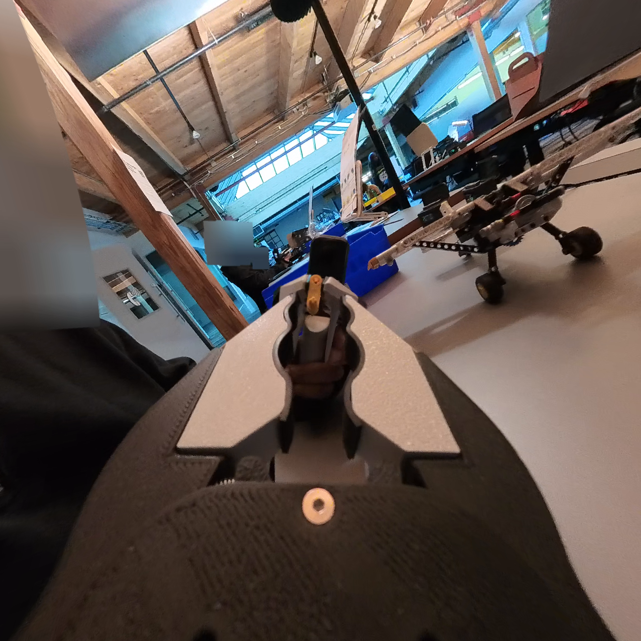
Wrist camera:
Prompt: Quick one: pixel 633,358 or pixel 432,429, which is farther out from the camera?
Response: pixel 633,358

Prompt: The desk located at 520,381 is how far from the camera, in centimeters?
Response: 18.9 cm

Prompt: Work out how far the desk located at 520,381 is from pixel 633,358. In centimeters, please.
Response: 5.8 cm

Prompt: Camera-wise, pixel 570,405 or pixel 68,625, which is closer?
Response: pixel 68,625

